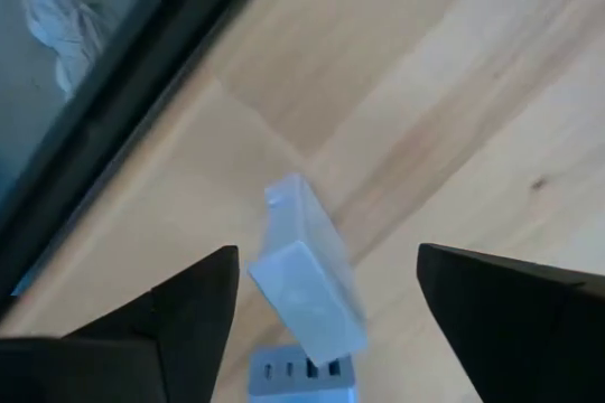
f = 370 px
What's the sideways correction so the jaws line up with the lavender block seen at [303, 279]? Tell me briefly.
Probably 0.9 cm left.
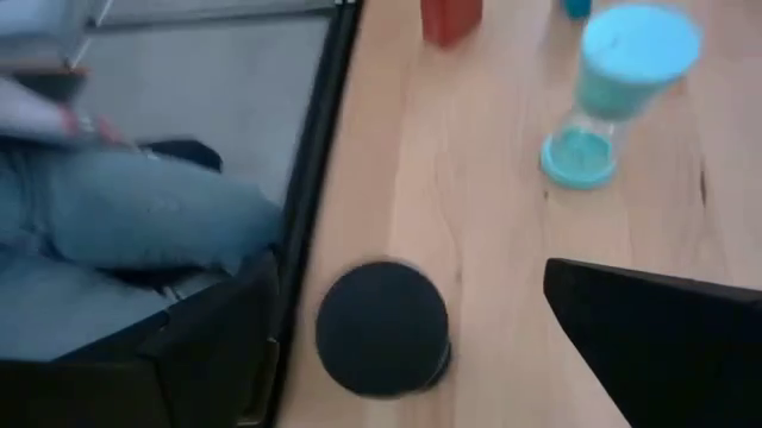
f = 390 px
What's the sideways correction so the jaws line up with the hourglass seen at [622, 69]? Tell me briefly.
Probably 8.8 cm right.
